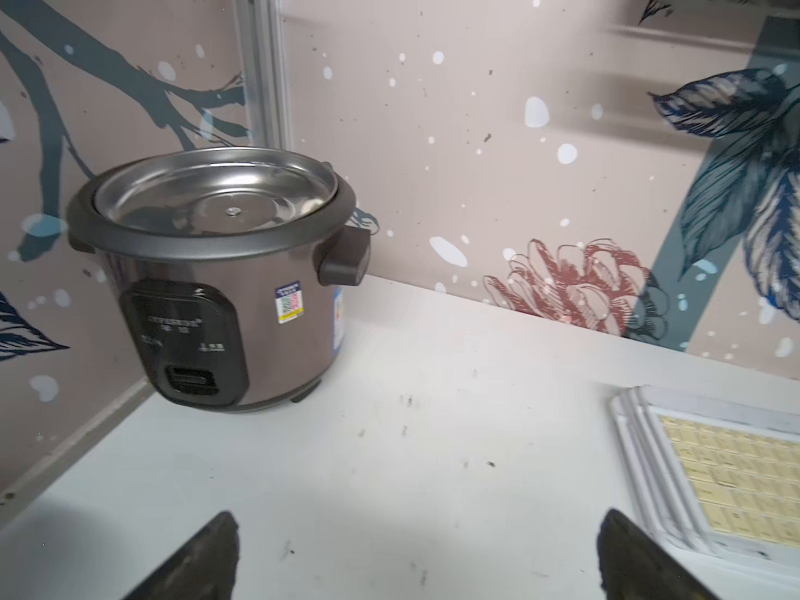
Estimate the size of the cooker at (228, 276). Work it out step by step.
Real size ≈ 23.5 cm
Opposite edges: (199, 149), (259, 408)
Apparent size = sqrt((259 - 199)^2 + (408 - 149)^2) = 266 px
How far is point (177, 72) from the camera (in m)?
0.374
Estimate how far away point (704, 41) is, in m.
0.369
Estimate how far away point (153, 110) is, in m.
0.360
